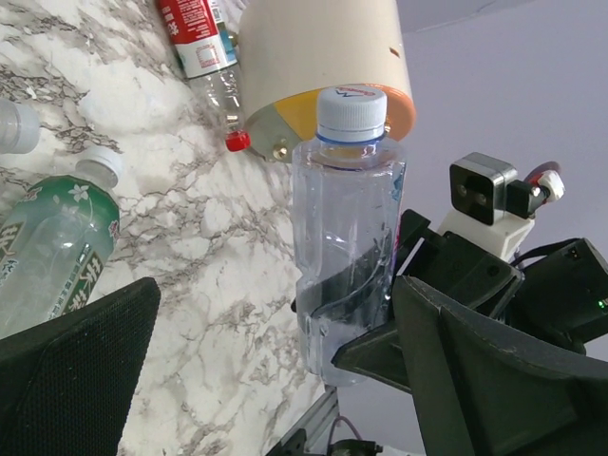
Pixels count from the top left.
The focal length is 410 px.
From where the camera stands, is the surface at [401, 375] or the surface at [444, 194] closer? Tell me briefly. That would be the surface at [401, 375].
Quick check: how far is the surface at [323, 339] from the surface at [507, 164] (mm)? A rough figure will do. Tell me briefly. About 171 millimeters, straight-line.
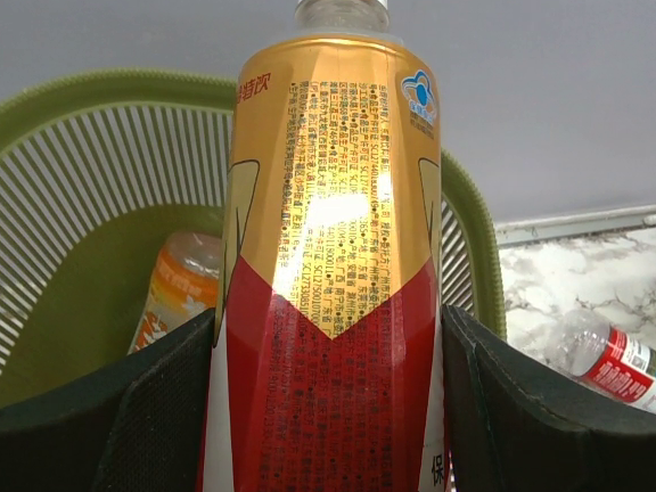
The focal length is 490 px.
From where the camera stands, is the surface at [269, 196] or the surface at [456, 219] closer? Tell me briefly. That would be the surface at [269, 196].
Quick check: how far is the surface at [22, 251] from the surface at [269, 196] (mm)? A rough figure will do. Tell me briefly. About 206 millimeters, straight-line.
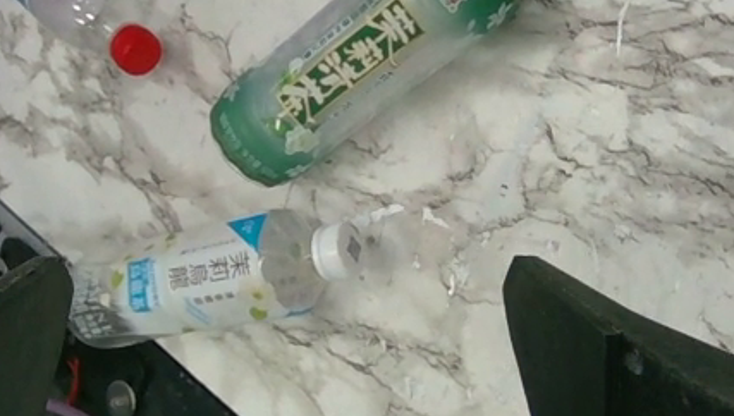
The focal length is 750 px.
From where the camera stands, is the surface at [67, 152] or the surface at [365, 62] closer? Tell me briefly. That would be the surface at [365, 62].
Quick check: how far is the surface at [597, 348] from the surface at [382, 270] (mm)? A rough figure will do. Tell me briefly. About 319 millimeters, straight-line.
